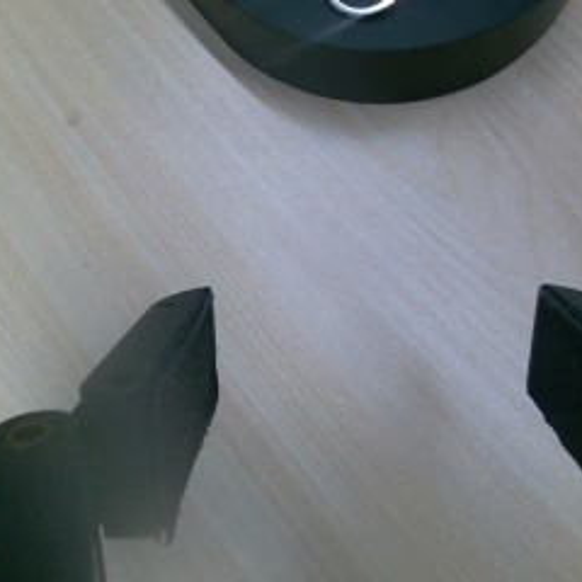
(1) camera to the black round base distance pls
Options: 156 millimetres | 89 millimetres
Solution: 156 millimetres
